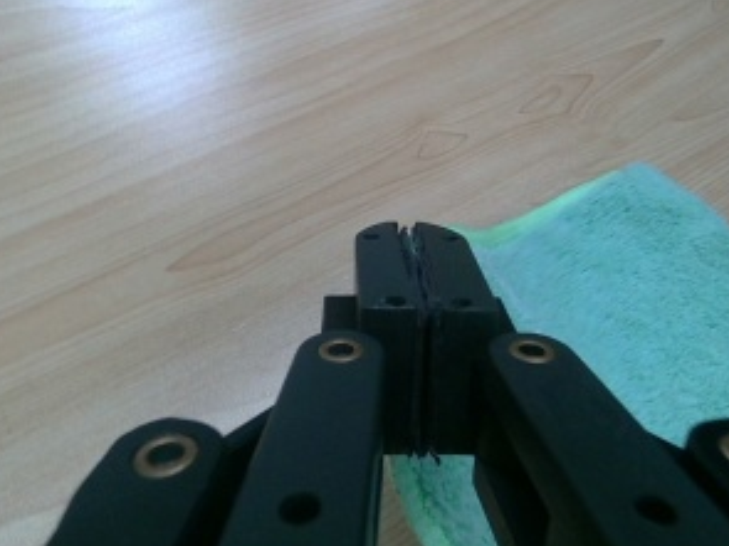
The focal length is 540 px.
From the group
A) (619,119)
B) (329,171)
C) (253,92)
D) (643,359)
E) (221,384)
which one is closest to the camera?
(221,384)

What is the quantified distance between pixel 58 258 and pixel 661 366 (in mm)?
243

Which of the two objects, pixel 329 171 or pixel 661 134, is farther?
pixel 661 134

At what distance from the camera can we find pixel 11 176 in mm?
227

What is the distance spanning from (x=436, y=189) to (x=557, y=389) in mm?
189

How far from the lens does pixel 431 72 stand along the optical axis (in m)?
0.293

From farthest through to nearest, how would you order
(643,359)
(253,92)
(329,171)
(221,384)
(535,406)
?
(253,92), (329,171), (643,359), (221,384), (535,406)

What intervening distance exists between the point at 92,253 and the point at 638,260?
0.231 metres

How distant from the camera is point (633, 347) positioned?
0.217 meters

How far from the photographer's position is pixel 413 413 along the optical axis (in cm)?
8.7

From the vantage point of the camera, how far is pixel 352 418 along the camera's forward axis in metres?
0.064

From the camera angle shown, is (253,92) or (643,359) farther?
(253,92)

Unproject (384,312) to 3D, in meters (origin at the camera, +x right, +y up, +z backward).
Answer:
(0.003, -0.006, -0.085)

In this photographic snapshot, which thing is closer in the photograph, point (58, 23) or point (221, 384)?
point (221, 384)

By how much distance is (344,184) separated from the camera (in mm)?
245

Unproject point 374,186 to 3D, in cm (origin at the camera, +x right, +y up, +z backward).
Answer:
(0.5, 4.0, -24.7)

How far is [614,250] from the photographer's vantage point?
23.9 cm

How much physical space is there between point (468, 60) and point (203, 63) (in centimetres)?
14.4

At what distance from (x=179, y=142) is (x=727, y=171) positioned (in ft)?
0.914

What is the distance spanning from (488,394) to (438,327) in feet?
0.043

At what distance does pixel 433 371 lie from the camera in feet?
0.279

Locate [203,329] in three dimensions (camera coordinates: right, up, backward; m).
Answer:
(-0.060, -0.021, -0.201)

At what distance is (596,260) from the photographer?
23.6 cm
